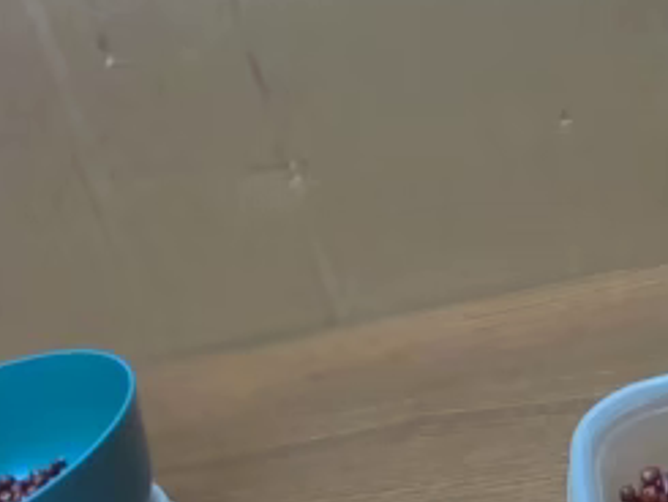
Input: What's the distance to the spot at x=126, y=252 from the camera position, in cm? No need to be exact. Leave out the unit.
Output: 68
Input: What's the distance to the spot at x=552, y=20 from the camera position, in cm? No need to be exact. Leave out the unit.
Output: 56
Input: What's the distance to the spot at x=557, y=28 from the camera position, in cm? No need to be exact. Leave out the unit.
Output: 56
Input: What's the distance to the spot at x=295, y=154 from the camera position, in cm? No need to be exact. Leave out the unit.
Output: 62
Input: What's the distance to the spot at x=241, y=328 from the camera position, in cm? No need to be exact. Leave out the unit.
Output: 68
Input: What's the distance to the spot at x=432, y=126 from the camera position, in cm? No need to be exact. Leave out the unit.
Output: 60
